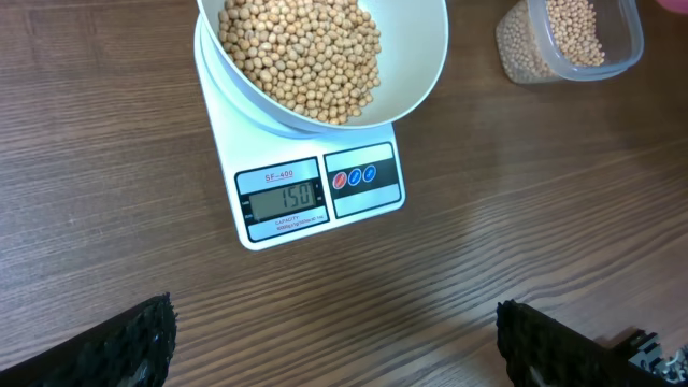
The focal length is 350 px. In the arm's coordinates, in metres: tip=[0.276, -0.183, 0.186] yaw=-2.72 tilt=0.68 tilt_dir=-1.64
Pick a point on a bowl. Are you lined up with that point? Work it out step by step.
Bowl: pixel (412, 20)
Going straight down, the gripper lands at: (253, 266)
Gap right in the picture ≈ 0.102 m
Gap up in the picture ≈ 0.190 m
Picture right, in the arm's axes = (cos(yaw), sin(yaw)) = (cos(-2.72), sin(-2.72)) = (-0.912, -0.409)
Picture up, in the arm's axes = (-sin(yaw), cos(yaw)) = (0.409, -0.912)
Move = gap right × picture right + gap up × picture up = 0.102 × (-0.912, -0.409) + 0.190 × (0.409, -0.912) = (-0.015, -0.215) m
Target = tip + move = (0.276, -0.183) + (-0.015, -0.215) = (0.261, -0.398) m
Length of the move = √((-0.015)² + (-0.215)²) = 0.216 m
Lined up (within 0.02 m)? 0.216 ≥ 0.02, so no
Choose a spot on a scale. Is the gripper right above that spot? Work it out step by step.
Scale: pixel (312, 182)
Going straight down, the gripper lands at: (253, 266)
Gap right in the picture ≈ 0.041 m
Gap up in the picture ≈ 0.068 m
Picture right, in the arm's axes = (cos(yaw), sin(yaw)) = (cos(-2.72), sin(-2.72)) = (-0.912, -0.409)
Picture up, in the arm's axes = (-sin(yaw), cos(yaw)) = (0.409, -0.912)
Move = gap right × picture right + gap up × picture up = 0.041 × (-0.912, -0.409) + 0.068 × (0.409, -0.912) = (-0.010, -0.079) m
Target = tip + move = (0.276, -0.183) + (-0.010, -0.079) = (0.266, -0.262) m
Length of the move = √((-0.010)² + (-0.079)²) = 0.080 m
Lined up (within 0.02 m)? 0.080 ≥ 0.02, so no
